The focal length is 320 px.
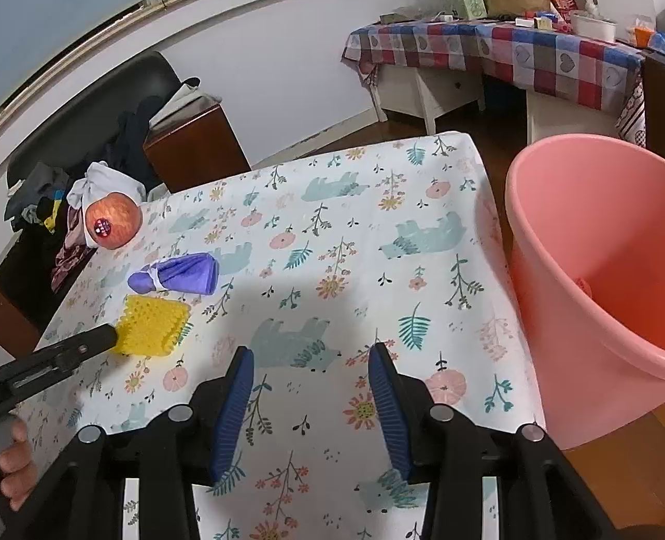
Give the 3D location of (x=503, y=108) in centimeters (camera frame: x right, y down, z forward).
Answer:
(91.0, -84.2, 134.9)

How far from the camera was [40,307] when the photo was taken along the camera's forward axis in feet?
1.916

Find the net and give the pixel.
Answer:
(152, 324)

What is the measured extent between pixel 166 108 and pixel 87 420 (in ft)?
2.906

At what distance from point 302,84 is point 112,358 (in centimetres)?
144.9

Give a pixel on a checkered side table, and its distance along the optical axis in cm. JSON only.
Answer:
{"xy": [515, 47], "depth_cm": 66.0}

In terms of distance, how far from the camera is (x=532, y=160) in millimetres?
197

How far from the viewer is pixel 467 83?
1266 mm

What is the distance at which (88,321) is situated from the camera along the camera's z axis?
283 millimetres

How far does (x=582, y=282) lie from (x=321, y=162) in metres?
0.324

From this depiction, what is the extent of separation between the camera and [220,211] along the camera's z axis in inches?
13.49

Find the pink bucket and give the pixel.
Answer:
(620, 282)

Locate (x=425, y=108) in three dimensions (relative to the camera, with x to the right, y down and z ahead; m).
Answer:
(0.424, -0.713, 1.251)

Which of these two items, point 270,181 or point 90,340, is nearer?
point 90,340

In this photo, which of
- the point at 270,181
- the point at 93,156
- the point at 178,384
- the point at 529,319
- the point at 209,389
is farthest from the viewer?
the point at 93,156

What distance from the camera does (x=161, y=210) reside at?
39.4 cm

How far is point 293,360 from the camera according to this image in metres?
0.189

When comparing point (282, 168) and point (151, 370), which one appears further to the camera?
point (282, 168)

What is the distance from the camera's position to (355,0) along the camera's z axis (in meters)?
1.157

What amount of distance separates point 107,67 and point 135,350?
1.240 meters
